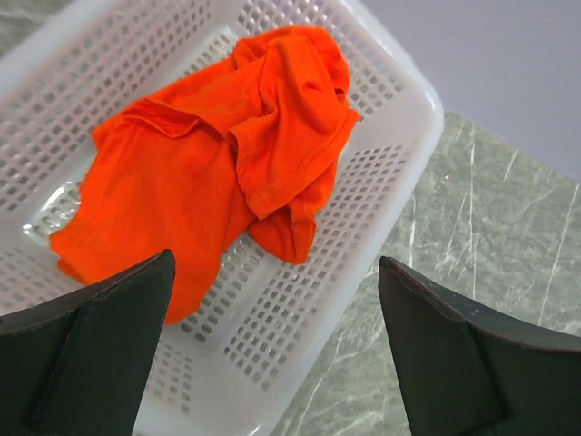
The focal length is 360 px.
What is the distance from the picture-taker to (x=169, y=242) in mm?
273

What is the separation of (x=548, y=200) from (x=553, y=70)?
23.7 cm

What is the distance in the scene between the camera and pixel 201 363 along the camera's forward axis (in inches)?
11.98

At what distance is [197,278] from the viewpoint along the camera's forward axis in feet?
0.914

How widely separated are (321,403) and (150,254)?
0.764 ft

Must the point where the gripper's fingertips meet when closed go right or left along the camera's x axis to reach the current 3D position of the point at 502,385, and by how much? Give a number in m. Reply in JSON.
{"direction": "right", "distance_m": 0.044}

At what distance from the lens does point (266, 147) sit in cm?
29.6

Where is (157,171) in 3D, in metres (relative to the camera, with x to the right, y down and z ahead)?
(-0.105, -0.039, 0.282)

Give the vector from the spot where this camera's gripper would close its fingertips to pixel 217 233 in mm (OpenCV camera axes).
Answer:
(-51, -7, 134)

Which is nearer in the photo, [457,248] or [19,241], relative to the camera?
[19,241]

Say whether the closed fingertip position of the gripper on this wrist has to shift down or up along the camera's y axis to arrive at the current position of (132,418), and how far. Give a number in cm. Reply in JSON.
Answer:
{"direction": "down", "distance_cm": 4.6}

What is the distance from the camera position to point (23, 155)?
9.49 inches

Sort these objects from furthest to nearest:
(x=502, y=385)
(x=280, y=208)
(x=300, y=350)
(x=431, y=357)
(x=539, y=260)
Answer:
1. (x=539, y=260)
2. (x=280, y=208)
3. (x=300, y=350)
4. (x=431, y=357)
5. (x=502, y=385)

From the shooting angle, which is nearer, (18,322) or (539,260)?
(18,322)

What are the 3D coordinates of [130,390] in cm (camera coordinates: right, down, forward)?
(-5.0, 5.3, 11.1)

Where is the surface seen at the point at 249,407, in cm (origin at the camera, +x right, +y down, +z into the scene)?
(-2.8, 13.0, 24.5)

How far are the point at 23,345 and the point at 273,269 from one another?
0.282 m

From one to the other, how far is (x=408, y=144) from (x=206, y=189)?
0.187 m

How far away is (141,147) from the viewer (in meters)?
0.296

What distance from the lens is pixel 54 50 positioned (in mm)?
212

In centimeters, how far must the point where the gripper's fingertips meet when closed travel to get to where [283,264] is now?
19.5

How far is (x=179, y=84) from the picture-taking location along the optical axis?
32.5 centimetres

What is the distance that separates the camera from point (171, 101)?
0.321m

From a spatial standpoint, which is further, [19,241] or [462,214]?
[462,214]

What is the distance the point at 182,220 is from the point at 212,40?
0.642 ft

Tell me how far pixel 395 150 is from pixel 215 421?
0.892 ft

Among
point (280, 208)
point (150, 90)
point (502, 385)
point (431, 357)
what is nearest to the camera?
point (502, 385)
